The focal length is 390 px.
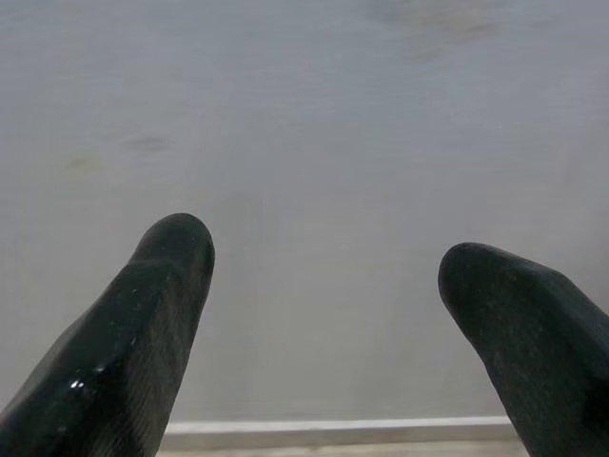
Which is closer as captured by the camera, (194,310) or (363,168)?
(194,310)

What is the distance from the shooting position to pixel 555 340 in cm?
6.4

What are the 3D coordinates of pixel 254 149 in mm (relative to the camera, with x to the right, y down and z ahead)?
(-55, -81, 406)

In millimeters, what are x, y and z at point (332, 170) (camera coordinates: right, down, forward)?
(28, -62, 430)

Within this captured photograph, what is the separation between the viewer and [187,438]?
76.2 cm

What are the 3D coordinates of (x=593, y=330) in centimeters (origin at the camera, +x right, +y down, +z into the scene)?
(4.6, 1.7, 6.1)

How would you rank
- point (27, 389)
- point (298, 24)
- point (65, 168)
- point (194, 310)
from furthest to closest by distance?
point (65, 168)
point (298, 24)
point (194, 310)
point (27, 389)

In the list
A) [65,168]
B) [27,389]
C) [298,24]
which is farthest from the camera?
[65,168]

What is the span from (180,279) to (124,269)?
0.41 inches

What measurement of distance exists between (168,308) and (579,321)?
0.069 meters

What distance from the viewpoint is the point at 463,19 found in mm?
348

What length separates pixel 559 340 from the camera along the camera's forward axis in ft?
0.207

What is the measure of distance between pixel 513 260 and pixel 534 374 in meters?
0.024

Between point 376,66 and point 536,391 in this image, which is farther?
point 376,66

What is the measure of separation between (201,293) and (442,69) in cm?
36.3

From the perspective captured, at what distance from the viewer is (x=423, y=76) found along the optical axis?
37.6 centimetres

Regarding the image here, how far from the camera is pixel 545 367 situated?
6.6 centimetres

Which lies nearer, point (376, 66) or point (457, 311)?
point (457, 311)

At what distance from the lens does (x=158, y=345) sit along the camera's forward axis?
65 millimetres

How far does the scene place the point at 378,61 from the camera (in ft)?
1.193

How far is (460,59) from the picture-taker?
36.9 cm

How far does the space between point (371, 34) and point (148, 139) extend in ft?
0.779
